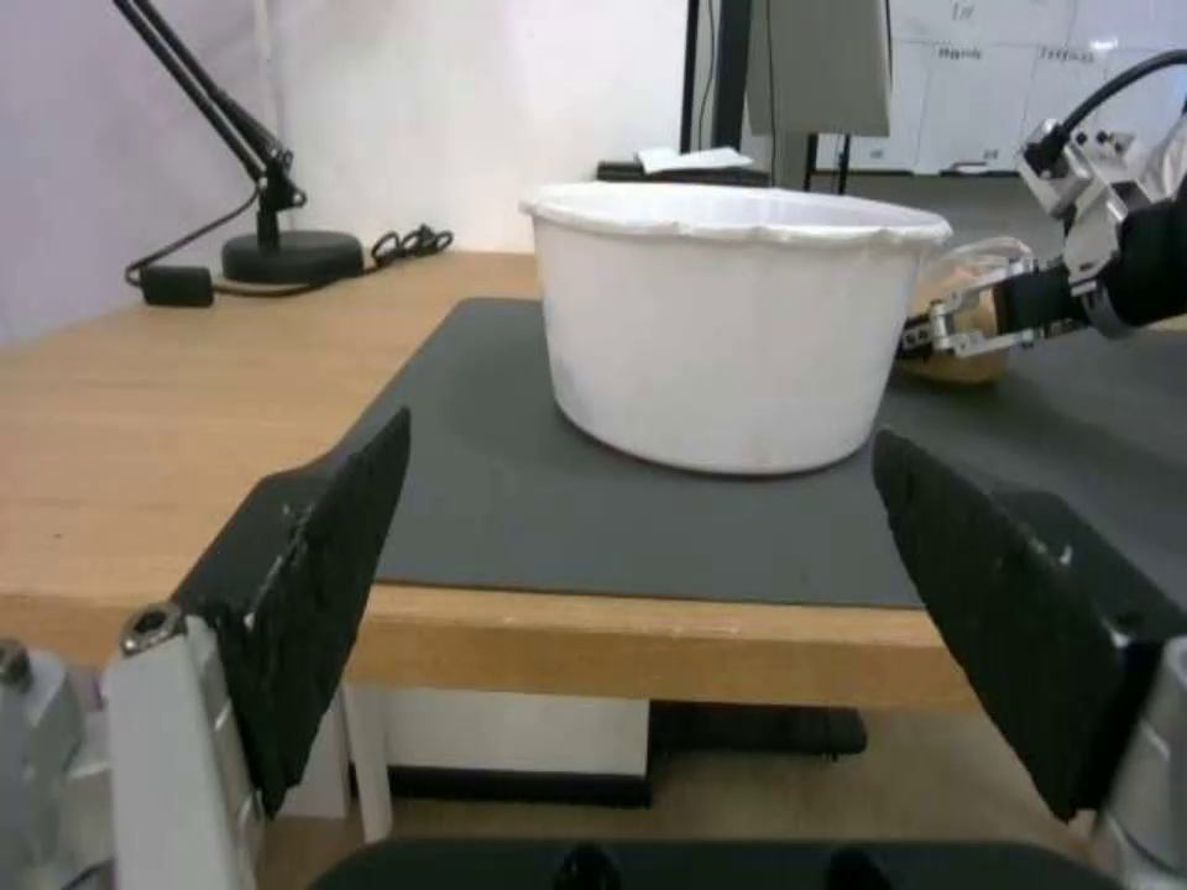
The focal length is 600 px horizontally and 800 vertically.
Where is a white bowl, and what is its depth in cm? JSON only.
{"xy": [723, 323], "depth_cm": 26.6}
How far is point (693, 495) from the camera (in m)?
0.298
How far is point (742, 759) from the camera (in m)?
1.217
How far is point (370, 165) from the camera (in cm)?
81.8
